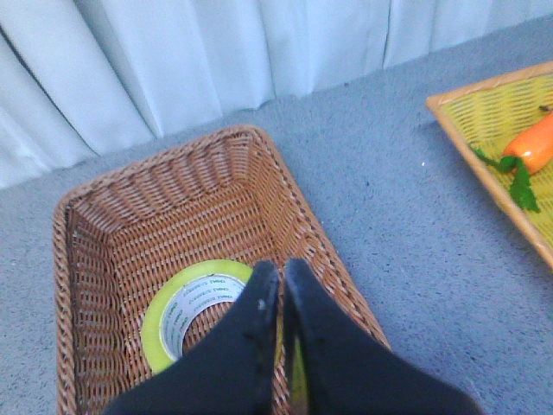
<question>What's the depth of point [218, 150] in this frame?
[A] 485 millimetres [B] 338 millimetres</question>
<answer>A</answer>
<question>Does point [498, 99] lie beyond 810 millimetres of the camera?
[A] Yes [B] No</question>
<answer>B</answer>
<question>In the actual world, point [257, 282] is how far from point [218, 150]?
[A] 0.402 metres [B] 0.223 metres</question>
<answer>A</answer>
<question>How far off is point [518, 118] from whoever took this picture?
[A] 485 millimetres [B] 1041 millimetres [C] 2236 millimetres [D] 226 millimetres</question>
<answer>A</answer>
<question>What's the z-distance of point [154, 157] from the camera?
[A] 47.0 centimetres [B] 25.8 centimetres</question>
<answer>A</answer>
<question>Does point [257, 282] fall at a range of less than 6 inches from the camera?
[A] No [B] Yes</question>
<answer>B</answer>
